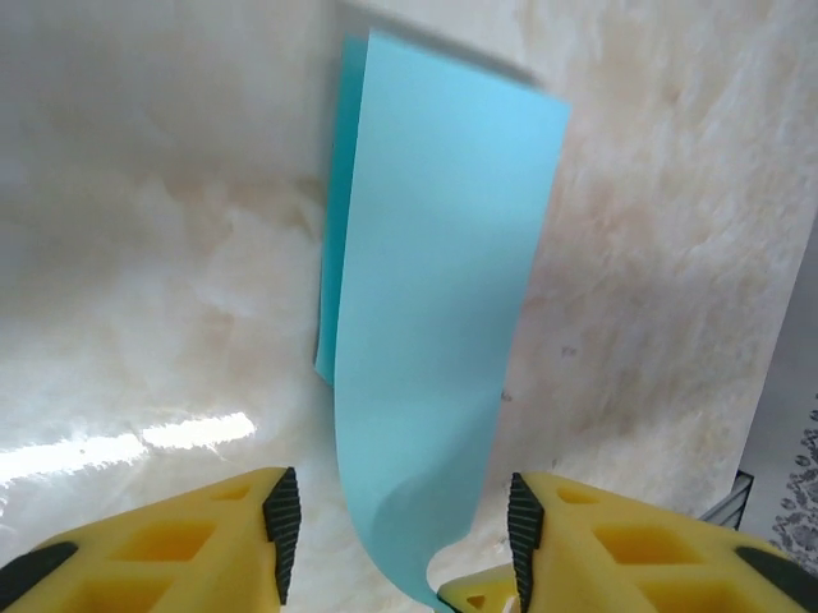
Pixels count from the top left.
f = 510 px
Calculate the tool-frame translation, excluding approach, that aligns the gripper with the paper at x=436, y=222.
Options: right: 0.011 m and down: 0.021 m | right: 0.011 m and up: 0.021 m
right: 0.011 m and up: 0.021 m
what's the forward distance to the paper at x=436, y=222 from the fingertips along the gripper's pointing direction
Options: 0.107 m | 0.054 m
0.107 m
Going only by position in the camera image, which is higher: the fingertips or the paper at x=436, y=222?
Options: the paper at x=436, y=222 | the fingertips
the paper at x=436, y=222
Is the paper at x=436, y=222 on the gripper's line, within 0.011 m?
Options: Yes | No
No
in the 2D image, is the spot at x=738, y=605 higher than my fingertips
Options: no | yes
no
